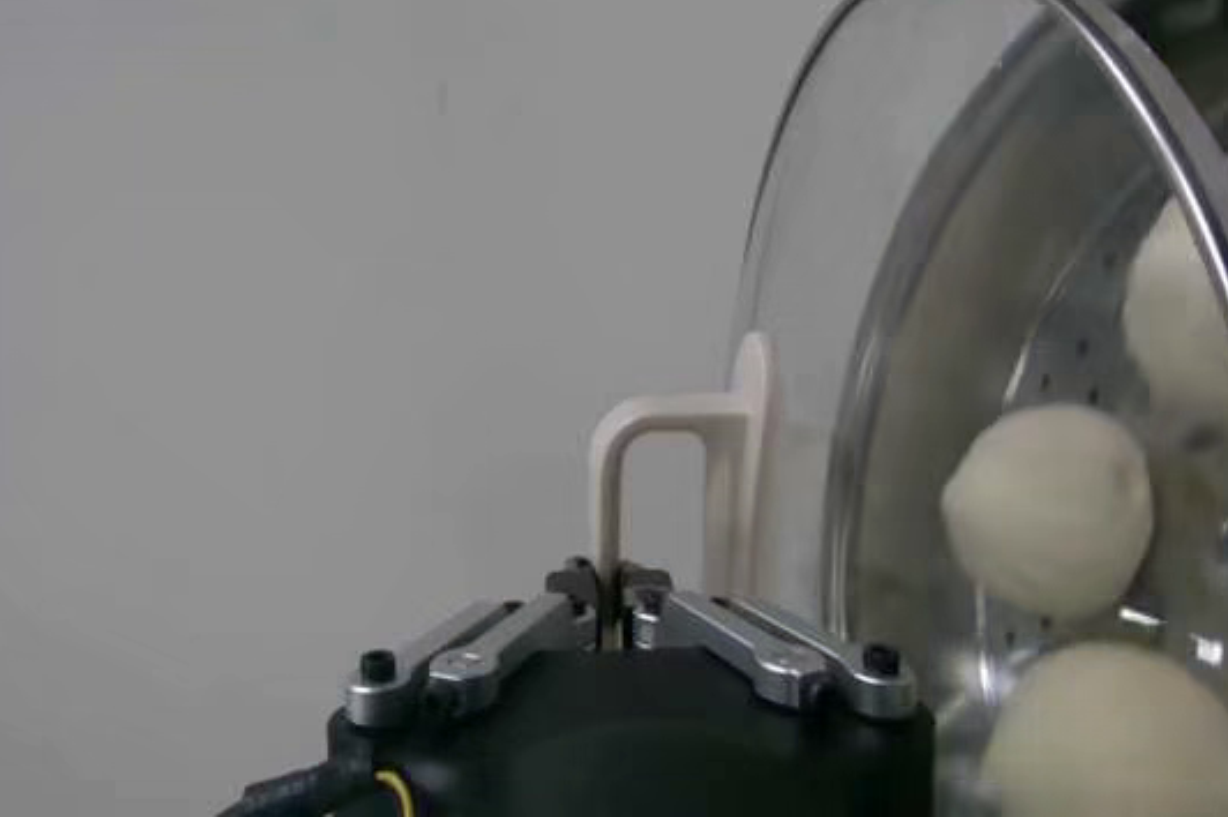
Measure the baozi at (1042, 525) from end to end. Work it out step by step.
Real size ≈ 7.5 cm
Edge pixels: (1004, 602), (1099, 412)
Size in the image = √((1099 - 1004)² + (602 - 412)²) = 212 px
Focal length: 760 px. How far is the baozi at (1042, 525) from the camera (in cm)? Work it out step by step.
Distance = focal length · real size / size in the image = 760 · 7.5 / 212 = 26.9 cm
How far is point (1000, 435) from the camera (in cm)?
27.8
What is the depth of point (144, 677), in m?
0.552
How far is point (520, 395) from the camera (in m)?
0.517
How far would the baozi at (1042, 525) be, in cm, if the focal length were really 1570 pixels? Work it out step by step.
Distance = focal length · real size / size in the image = 1570 · 7.5 / 212 = 55.5 cm
